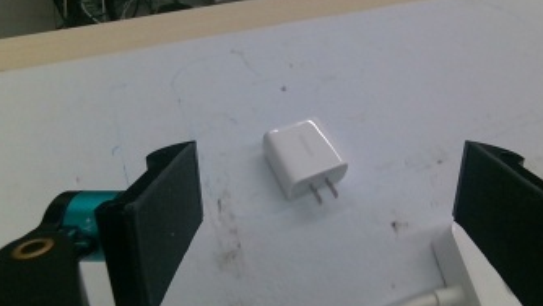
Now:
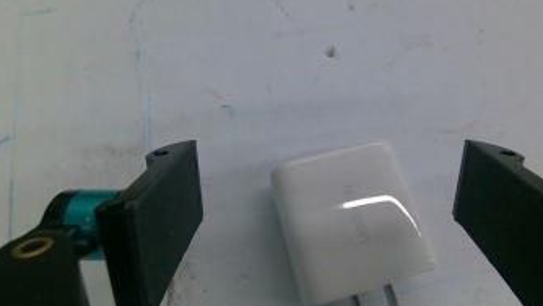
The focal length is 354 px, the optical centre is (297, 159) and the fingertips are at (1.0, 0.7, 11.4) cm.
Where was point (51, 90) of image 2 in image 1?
[135, 122]
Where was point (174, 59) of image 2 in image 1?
[199, 100]
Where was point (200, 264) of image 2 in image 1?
[232, 191]
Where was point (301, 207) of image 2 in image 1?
[281, 148]
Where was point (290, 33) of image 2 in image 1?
[260, 82]
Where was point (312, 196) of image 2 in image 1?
[285, 142]
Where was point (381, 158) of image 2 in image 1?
[314, 126]
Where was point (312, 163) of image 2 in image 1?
[282, 130]
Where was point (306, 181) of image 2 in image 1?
[281, 137]
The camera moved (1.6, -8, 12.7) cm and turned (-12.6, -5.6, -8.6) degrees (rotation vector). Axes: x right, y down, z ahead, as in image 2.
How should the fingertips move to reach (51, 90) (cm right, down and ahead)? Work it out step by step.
Match in image 1: (135, 122)
Lens distortion: small
With the camera's turn undone = (135, 122) rotated by (12.6, 5.6, 8.6) degrees = (181, 21)
Disparity in x = 181 - 51 = 130 px
Pixels from centre = 181 - 297 = -116 px
Depth = (focal length * move right - pixels from centre * move ahead) / disparity = (354 * 1.6 - (-116) * 12.7) / 130 = (566.4 - (-1473.2)) / 130 = 2039.6 / 130 = 15.7 cm
Right of the camera ~ -11.1 cm
Down from the camera ~ -3.1 cm
From the fingertips = (right, down, depth) - fingertips = (-11.1, -3.1, 15.7) - (1.0, 0.7, 11.4) = (-12.1, -3.8, 4.3) cm
If I closed now, would that point be between the fingertips? no
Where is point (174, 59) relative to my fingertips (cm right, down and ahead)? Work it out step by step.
Match in image 1: (199, 100)
Lens distortion: small
With the camera's turn undone = (199, 100) rotated by (12.6, 5.6, 8.6) degrees = (246, 6)
Disparity in x = 246 - 174 = 72 px
Pixels from centre = 246 - 297 = -51 px
Depth = (focal length * move right - pixels from centre * move ahead) / disparity = (354 * 1.6 - (-51) * 12.7) / 72 = (566.4 - (-647.7)) / 72 = 1214.1 / 72 = 16.9 cm
Right of the camera = (x - centre x) * depth / focal length = (174 - 297) * 16.9 / 354 = -5.9 cm
Down from the camera = (y - centre y) * depth / focal length = (59 - 159) * 16.9 / 354 = -4.8 cm
From the fingertips = (right, down, depth) - fingertips = (-5.9, -4.8, 16.9) - (1.0, 0.7, 11.4) = (-6.9, -5.5, 5.5) cm
If I closed now, would that point be between the fingertips? no
